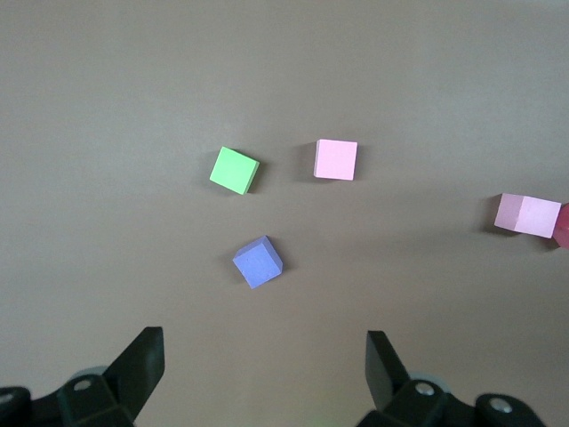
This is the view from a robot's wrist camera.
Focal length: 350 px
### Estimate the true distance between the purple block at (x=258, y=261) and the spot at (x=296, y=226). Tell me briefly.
My estimate is 101 millimeters.

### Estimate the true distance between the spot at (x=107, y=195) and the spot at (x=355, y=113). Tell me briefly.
My estimate is 469 millimeters.

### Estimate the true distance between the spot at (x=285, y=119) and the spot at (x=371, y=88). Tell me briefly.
My estimate is 156 millimeters.

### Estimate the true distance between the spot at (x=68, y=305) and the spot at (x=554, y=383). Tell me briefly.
My estimate is 953 millimeters.

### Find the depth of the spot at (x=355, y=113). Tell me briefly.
599 millimeters.

